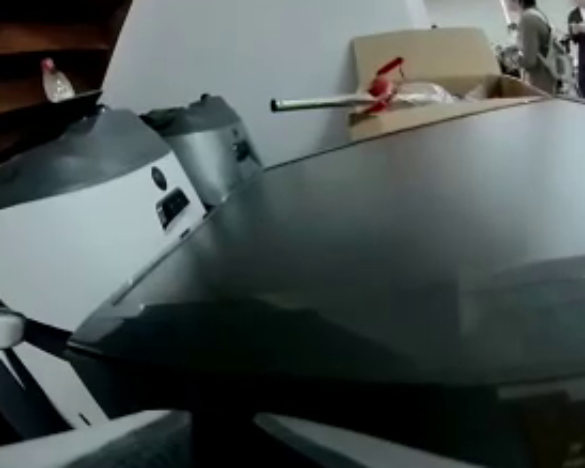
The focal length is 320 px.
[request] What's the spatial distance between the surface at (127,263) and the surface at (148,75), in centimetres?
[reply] About 144.9 centimetres.
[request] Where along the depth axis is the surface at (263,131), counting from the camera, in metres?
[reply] It's about 1.597 metres away.
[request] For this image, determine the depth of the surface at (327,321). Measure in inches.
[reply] About 6.7 inches from the camera.
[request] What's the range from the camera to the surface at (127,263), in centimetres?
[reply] It's about 47.8 centimetres away.
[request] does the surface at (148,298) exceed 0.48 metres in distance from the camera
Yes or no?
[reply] No.
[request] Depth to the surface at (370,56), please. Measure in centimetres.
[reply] 130.9 centimetres from the camera.
